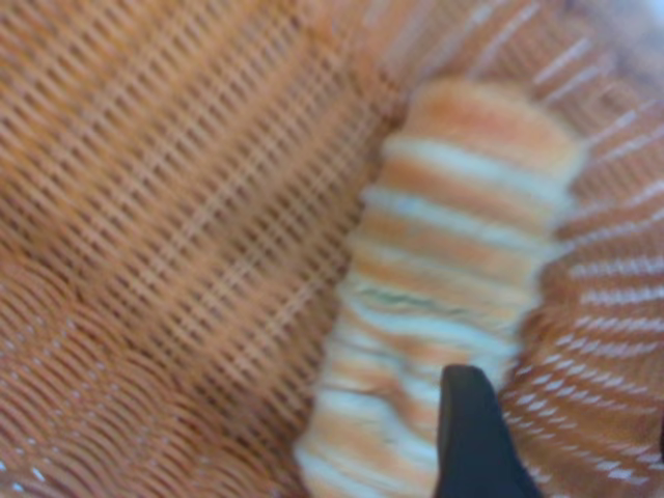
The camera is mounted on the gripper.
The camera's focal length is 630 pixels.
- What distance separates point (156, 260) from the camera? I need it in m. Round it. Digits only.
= 0.23
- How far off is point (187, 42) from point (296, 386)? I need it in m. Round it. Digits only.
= 0.13
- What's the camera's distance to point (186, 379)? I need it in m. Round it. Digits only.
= 0.24
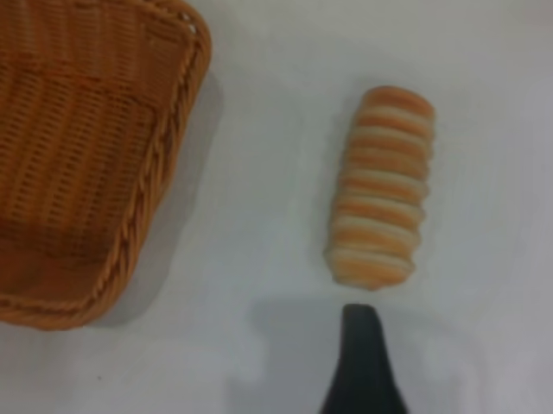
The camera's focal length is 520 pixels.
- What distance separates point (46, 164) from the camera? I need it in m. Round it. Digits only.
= 0.37
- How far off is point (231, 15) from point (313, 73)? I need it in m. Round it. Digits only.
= 0.08
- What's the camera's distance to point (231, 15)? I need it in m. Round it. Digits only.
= 0.42
